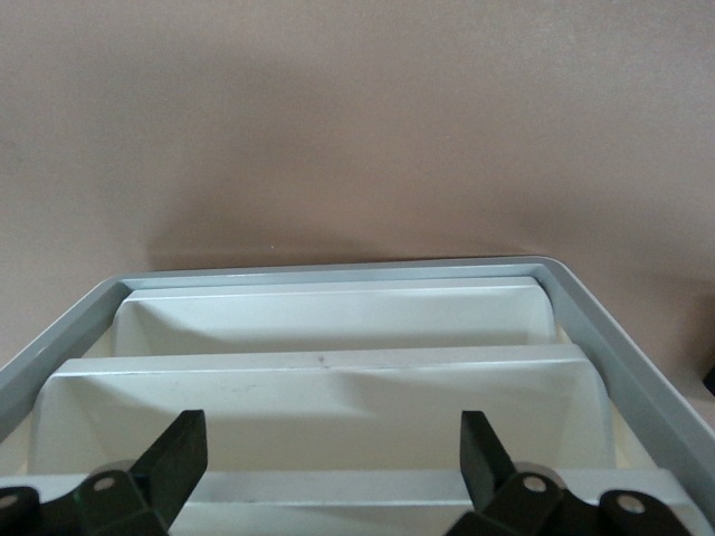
Is the spot at pixel (604, 463) or is the spot at pixel (288, 123) the farther one from the camera? spot at pixel (288, 123)
How much distance lies between the spot at pixel (578, 331) and the spot at pixel (552, 137), point to point, in inches? 4.1
The spot at pixel (598, 332) vs the spot at pixel (552, 137), which is nearer the lens? spot at pixel (598, 332)
How far apart are the spot at pixel (534, 457) and the spot at pixel (598, 332) in real space, point to point, in inches? 2.7
Estimate the camera's range to the spot at pixel (578, 331). [inches] 8.3
For this image, determine the depth of the spot at pixel (206, 376). [inches] 7.9
Could you estimate how far the spot at pixel (534, 457) is from the camera, in inches? 8.3
